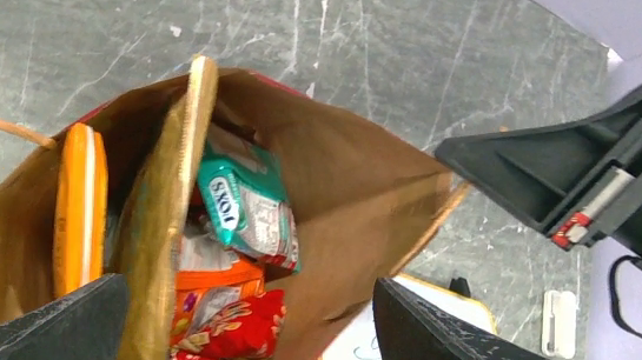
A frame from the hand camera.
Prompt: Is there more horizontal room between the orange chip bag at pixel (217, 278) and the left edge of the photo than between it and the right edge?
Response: no

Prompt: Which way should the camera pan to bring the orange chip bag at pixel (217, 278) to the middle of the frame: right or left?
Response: left

